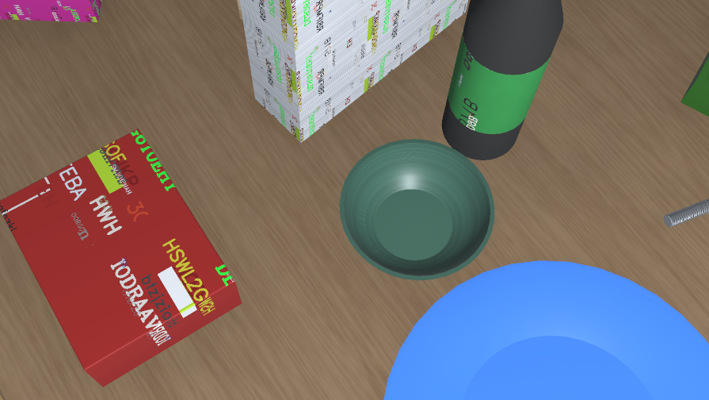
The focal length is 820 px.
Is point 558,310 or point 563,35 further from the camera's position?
point 563,35

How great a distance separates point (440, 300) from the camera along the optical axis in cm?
55.9

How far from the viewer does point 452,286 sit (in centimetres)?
58.0

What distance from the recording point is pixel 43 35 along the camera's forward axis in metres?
0.664

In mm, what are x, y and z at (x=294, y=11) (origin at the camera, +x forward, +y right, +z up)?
(485, -36, 112)

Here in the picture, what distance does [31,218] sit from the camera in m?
0.544

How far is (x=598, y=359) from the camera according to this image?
556 mm

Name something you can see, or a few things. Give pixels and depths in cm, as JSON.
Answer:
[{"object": "box", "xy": [119, 257], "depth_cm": 53.3}, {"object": "bowl", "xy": [417, 209], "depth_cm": 60.1}]

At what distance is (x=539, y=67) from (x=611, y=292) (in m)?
0.166

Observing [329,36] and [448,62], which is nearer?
[329,36]

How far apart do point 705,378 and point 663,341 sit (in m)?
0.034

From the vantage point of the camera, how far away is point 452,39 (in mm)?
673

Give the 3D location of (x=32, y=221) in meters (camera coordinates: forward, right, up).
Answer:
(0.543, -0.214, -0.014)

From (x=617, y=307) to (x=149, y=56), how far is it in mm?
407

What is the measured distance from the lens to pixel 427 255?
0.585 meters

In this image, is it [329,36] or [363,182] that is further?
[363,182]

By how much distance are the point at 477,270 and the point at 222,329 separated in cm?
18.5

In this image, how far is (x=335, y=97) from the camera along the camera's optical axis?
61.3 centimetres
